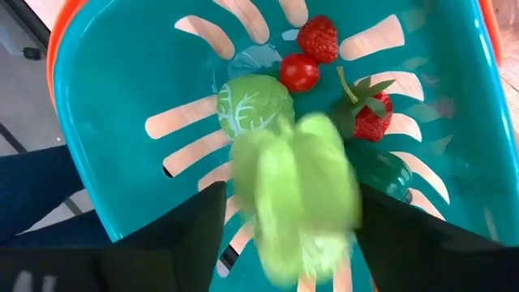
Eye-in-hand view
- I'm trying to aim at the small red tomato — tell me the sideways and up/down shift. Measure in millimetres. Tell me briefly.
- 11 mm to the right and 42 mm up.
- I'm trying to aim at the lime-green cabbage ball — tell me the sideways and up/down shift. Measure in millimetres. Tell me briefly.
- 17 mm to the left and 23 mm up.
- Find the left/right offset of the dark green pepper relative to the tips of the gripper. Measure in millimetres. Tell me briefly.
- 58 mm to the right, roughly.
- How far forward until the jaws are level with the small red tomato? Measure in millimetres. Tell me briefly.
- 70 mm from the fingertips.
